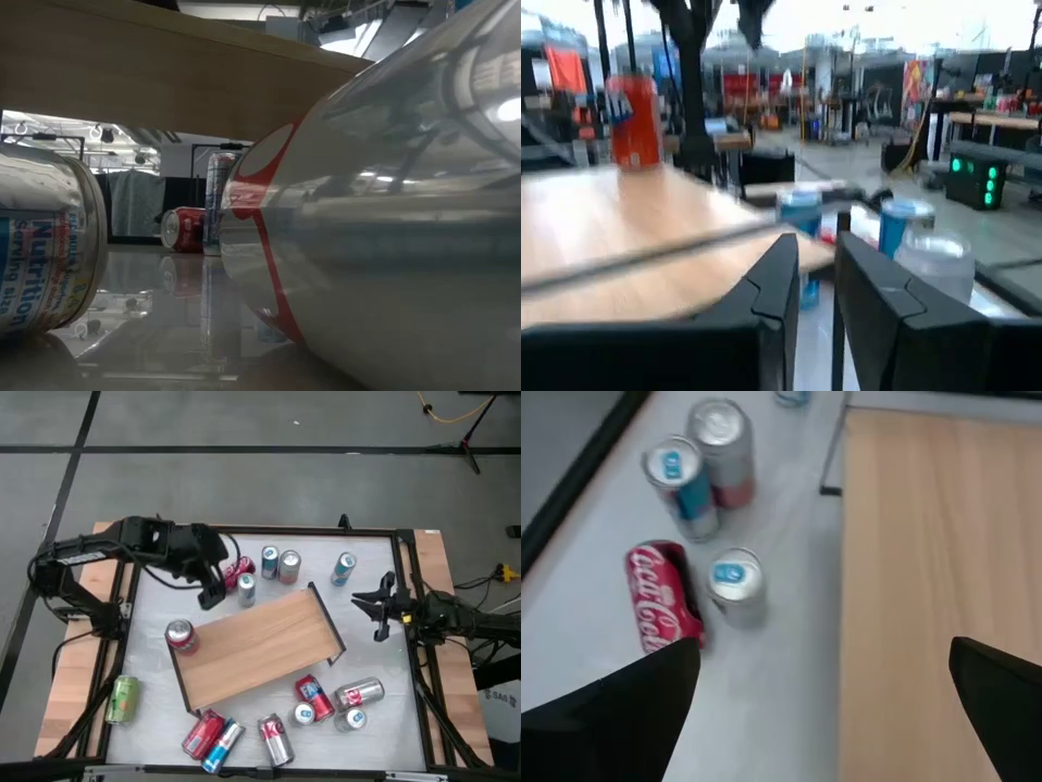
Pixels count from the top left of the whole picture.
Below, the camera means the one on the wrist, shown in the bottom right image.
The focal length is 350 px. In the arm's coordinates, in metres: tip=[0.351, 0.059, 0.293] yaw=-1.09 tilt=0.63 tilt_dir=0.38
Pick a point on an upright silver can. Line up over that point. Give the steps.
Upright silver can: pixel (736, 587)
Where the gripper would land: (778, 678)
Error right in the picture ≈ -0.040 m
Error up in the picture ≈ 0.067 m
Picture right, in the arm's axes = (cos(yaw), sin(yaw)) = (cos(-1.09), sin(-1.09)) = (0.462, -0.887)
Picture up, in the arm's axes = (-sin(yaw), cos(yaw)) = (0.887, 0.462)
Move = error right × picture right + error up × picture up = -0.040 × (0.462, -0.887) + 0.067 × (0.887, 0.462) = (0.041, 0.066) m
Goal = tip + move = (0.351, 0.059) + (0.041, 0.066) = (0.392, 0.125) m
Length of the move = √(0.041² + 0.066²) = 0.078 m
Lined up before moving (within 0.02 m)? 0.078 ≥ 0.02, so no
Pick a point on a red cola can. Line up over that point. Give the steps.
Red cola can: pixel (661, 597)
Where the gripper would land: (778, 678)
Error right in the picture ≈ -0.119 m
Error up in the picture ≈ 0.075 m
Picture right, in the arm's axes = (cos(yaw), sin(yaw)) = (cos(-1.09), sin(-1.09)) = (0.462, -0.887)
Picture up, in the arm's axes = (-sin(yaw), cos(yaw)) = (0.887, 0.462)
Move = error right × picture right + error up × picture up = -0.119 × (0.462, -0.887) + 0.075 × (0.887, 0.462) = (0.012, 0.140) m
Goal = tip + move = (0.351, 0.059) + (0.012, 0.140) = (0.363, 0.199) m
Length of the move = √(0.012² + 0.140²) = 0.141 m
Lined up before moving (within 0.02 m)? 0.141 ≥ 0.02, so no
